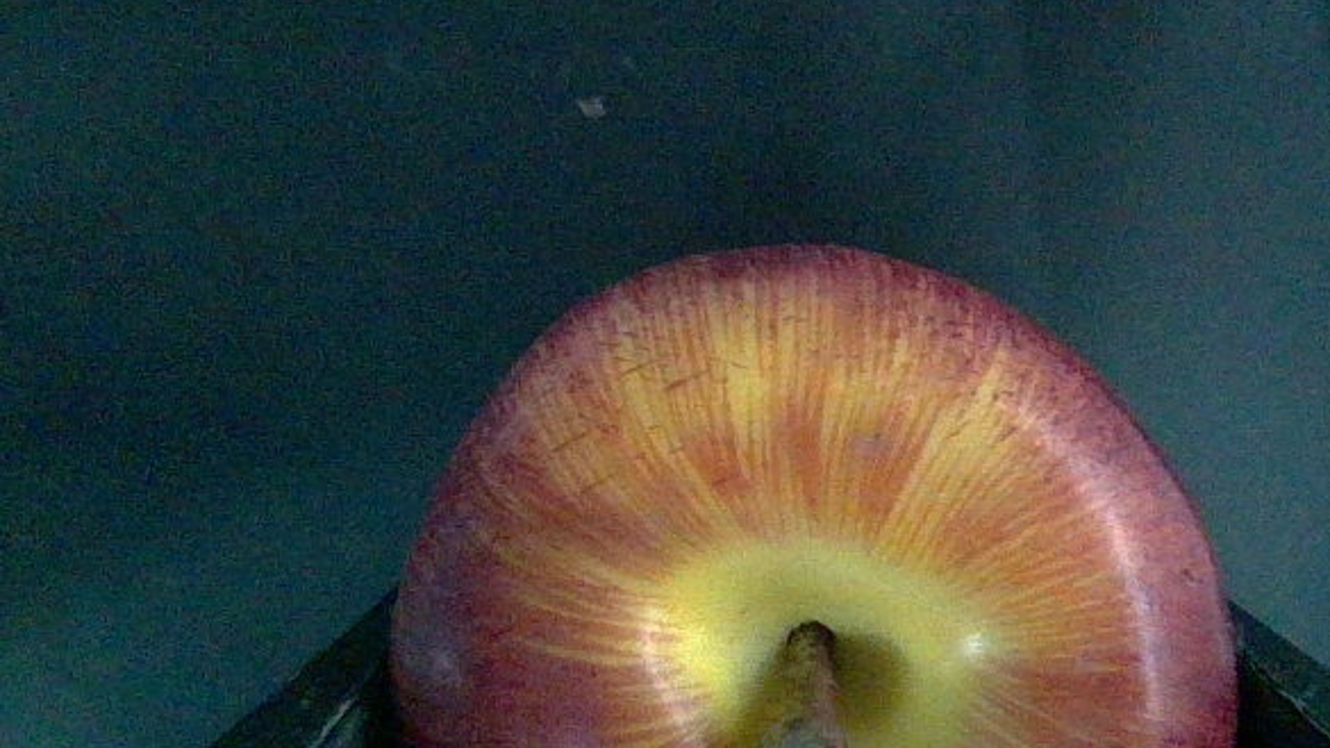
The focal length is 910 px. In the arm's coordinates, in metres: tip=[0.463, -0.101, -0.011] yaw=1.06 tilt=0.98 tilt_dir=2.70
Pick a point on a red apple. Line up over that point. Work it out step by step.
Red apple: pixel (810, 612)
Where the gripper would land: (799, 600)
Gap right in the image ≈ 0.002 m
Gap up in the image ≈ -0.008 m
Image right, in the arm's axes = (cos(yaw), sin(yaw)) = (cos(1.06), sin(1.06)) = (0.489, 0.872)
Image up, in the arm's axes = (-sin(yaw), cos(yaw)) = (-0.872, 0.489)
Move = gap right · image right + gap up · image up = 0.002 · (0.489, 0.872) + (-0.008) · (-0.872, 0.489) = (0.008, -0.002) m
Target = tip + move = (0.463, -0.101) + (0.008, -0.002) = (0.471, -0.103) m
Distance to move = √(0.008² + (-0.002)²) = 0.008 m
Already lined up (within 0.02 m)? 0.008 < 0.02, so yes
